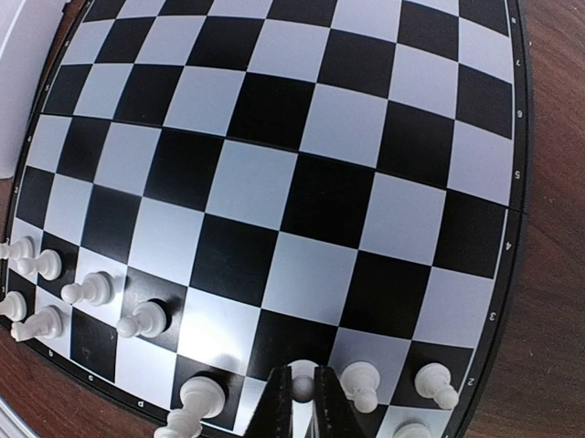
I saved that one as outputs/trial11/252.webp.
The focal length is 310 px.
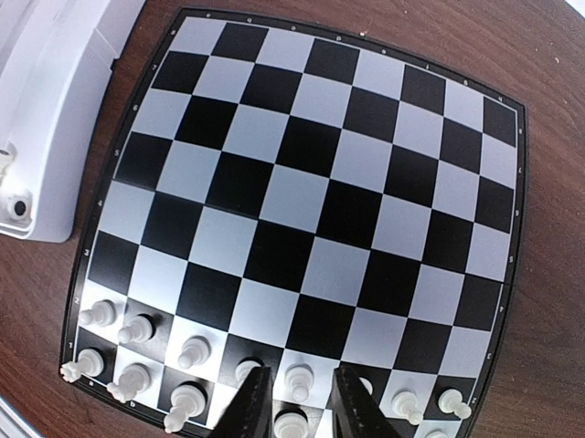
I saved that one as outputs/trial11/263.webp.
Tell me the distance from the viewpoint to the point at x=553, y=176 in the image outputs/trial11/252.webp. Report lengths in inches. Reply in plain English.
Maybe 5.1 inches.
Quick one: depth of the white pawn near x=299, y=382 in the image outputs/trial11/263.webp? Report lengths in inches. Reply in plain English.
6.0 inches from the camera.
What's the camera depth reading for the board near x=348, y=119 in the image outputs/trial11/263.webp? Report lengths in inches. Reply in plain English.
6.9 inches.
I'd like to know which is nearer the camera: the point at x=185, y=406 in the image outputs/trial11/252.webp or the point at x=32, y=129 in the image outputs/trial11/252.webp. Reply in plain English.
The point at x=185, y=406 in the image outputs/trial11/252.webp is closer to the camera.
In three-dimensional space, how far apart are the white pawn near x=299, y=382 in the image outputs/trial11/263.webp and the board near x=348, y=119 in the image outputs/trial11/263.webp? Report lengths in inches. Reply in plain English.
6.0 inches or so.
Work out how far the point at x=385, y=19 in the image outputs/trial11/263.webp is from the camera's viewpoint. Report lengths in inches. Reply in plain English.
Depth: 8.2 inches.
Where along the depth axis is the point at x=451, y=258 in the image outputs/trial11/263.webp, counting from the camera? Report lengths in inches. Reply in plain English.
Close to 6.6 inches.
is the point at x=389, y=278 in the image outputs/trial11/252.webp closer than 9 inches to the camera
Yep.
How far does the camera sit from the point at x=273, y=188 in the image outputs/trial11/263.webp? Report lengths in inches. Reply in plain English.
I'd say 6.7 inches.
